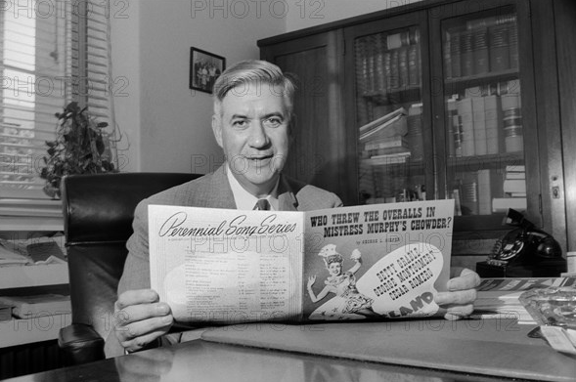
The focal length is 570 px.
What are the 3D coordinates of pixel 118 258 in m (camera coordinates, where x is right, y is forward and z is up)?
(-0.40, 1.35, -0.16)

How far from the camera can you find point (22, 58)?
2.08 meters

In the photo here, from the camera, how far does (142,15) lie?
226cm

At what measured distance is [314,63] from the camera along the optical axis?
267 cm

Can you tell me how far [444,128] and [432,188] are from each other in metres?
0.25

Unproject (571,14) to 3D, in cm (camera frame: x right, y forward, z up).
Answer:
(105, 211, 66)

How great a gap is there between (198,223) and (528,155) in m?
1.75

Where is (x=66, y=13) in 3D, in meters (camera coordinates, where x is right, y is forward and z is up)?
(-0.87, 2.22, 0.70)

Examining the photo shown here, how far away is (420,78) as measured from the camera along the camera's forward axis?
244 cm

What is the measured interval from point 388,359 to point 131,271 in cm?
66

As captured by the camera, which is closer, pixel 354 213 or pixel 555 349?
pixel 555 349

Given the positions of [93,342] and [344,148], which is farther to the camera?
[344,148]

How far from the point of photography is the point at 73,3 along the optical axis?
2234 millimetres

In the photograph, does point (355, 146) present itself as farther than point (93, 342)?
Yes

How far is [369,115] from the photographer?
102 inches

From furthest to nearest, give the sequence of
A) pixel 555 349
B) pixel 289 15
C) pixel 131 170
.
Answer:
pixel 289 15, pixel 131 170, pixel 555 349

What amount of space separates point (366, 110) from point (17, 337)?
169cm

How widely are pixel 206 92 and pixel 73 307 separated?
1456mm

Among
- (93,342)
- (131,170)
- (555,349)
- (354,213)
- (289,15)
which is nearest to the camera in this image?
(555,349)

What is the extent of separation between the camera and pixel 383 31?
2.52m

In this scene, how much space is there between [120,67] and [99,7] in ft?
0.87

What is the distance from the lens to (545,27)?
2152mm

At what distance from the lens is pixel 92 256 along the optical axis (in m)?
1.33
